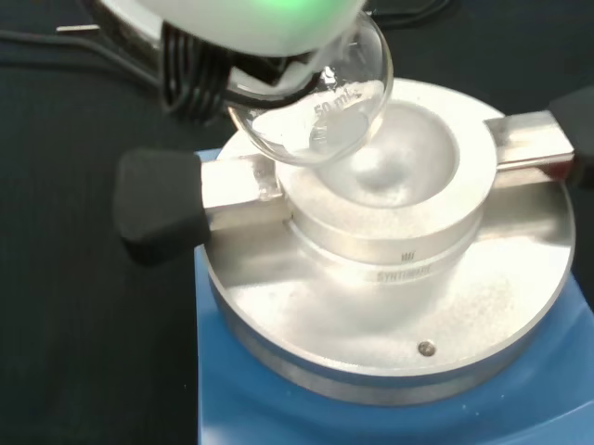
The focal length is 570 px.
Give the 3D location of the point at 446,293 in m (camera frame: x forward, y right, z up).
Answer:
(0.197, 0.051, -0.024)

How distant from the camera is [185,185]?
7.88 inches

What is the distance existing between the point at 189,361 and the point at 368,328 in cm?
12.5

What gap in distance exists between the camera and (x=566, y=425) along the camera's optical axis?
0.199 meters

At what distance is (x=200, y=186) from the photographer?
201 millimetres

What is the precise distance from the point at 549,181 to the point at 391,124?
67mm

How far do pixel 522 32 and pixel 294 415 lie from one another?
34.4 cm

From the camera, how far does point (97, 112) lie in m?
0.396

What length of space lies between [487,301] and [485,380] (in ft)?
0.106

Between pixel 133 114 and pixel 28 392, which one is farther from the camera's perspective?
pixel 133 114

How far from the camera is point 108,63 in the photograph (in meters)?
0.428

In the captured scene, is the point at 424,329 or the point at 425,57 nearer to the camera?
the point at 424,329

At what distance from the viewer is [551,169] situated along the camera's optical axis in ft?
0.676

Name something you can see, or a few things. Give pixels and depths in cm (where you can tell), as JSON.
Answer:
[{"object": "clear round-bottom flask", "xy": [316, 103]}, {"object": "heater", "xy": [391, 279], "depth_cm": 19.8}]

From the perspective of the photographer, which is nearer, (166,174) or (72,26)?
(166,174)

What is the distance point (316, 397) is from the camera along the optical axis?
0.696 feet

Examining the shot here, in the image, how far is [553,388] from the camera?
0.683ft

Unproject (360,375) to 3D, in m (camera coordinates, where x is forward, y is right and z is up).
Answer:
(0.184, 0.020, -0.049)
